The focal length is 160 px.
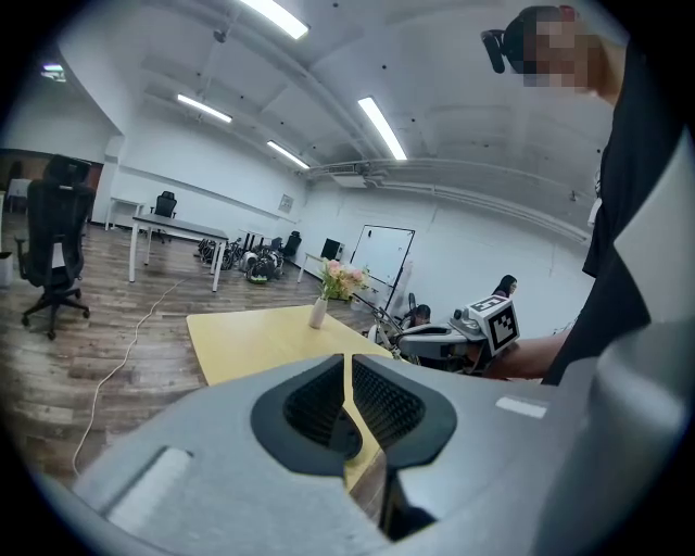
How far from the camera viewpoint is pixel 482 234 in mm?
2577

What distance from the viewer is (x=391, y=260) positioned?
255.6 cm

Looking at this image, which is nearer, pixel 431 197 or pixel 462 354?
pixel 462 354

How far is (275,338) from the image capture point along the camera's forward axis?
1.661ft

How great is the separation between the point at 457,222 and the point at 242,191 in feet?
18.504

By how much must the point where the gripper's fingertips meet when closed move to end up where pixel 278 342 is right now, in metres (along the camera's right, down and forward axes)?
(-0.229, 0.166, 0.381)

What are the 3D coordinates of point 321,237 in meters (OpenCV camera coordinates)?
(-0.757, -1.211, 5.015)

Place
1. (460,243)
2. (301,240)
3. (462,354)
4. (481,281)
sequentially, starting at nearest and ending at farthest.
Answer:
(462,354) < (481,281) < (460,243) < (301,240)

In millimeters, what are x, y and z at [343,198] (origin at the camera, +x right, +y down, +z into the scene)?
(-74, -2394, 4749)

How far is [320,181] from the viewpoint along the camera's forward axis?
549.2 centimetres

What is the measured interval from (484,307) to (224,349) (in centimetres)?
59.3

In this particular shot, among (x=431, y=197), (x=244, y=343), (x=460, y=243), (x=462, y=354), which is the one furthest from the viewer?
(x=431, y=197)

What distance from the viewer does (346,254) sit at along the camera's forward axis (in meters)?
4.362

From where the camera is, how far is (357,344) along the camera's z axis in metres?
0.655

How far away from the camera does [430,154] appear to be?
2791mm

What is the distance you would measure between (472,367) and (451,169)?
415.7 centimetres

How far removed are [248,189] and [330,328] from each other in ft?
17.355

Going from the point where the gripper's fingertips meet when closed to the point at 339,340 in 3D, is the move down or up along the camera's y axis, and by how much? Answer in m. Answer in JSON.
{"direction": "down", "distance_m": 0.211}

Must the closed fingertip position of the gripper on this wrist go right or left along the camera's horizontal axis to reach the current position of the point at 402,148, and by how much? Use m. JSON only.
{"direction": "right", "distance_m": 0.863}

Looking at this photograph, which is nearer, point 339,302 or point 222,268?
point 222,268

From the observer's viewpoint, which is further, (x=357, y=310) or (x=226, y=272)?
(x=357, y=310)

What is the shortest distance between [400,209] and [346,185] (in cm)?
174.4

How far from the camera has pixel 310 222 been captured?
17.870ft

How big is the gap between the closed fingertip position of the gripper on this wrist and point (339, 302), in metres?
3.555

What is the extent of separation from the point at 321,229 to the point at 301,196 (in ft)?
5.777

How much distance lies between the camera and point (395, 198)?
12.351 feet

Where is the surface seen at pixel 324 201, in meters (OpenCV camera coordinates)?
(-0.742, -2.521, 5.223)
